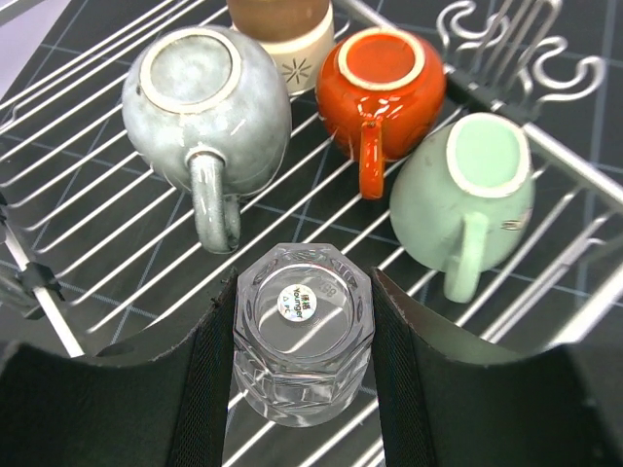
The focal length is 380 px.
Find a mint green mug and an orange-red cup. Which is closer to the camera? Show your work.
Mint green mug: pixel (461, 199), depth ≈ 19.3 cm
Orange-red cup: pixel (382, 78), depth ≈ 22.0 cm
Depths: 19.3 < 22.0
Closer: mint green mug
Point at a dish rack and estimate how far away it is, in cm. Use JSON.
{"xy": [85, 204], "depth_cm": 32.2}
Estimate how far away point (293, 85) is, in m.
0.280
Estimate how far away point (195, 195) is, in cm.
19.7
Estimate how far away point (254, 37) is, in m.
0.248
